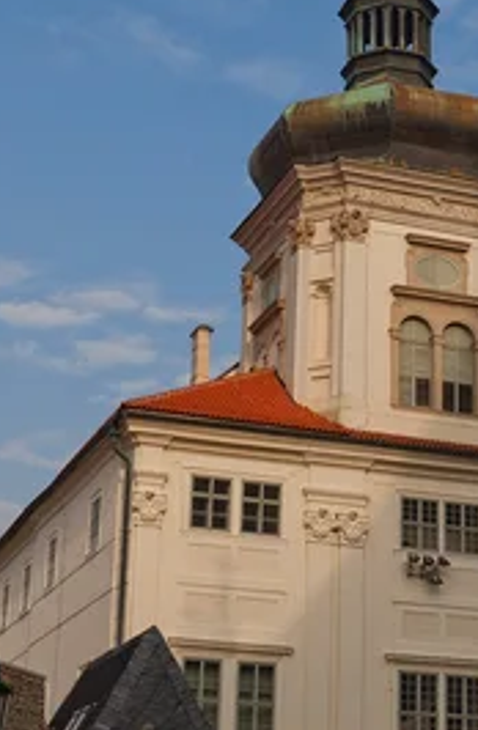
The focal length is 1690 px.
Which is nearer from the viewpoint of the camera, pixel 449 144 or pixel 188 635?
pixel 188 635

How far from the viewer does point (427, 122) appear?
4758 cm

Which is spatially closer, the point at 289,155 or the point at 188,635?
the point at 188,635

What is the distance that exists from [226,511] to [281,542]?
157 cm

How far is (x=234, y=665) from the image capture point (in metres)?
40.6

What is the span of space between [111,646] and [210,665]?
7.88 ft

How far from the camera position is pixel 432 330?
151 feet

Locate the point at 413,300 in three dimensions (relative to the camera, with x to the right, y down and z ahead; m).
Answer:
(4.79, -1.77, 46.06)

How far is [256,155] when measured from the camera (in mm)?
49984

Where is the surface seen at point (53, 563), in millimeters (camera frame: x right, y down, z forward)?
(-5286, 5690, 48750)

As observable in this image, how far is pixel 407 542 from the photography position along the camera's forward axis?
142 ft

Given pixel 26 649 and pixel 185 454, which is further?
pixel 26 649

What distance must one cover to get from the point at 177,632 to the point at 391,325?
10.8 meters

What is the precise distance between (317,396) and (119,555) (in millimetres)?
7495

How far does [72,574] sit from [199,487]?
6.10m

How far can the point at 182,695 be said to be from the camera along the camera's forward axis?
34876mm

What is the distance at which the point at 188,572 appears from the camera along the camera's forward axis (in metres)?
40.8

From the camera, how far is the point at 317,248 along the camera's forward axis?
151 ft

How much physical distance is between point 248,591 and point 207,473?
3071mm

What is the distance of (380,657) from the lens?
1648 inches

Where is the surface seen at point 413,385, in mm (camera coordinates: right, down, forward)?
(4742, 561, 45657)
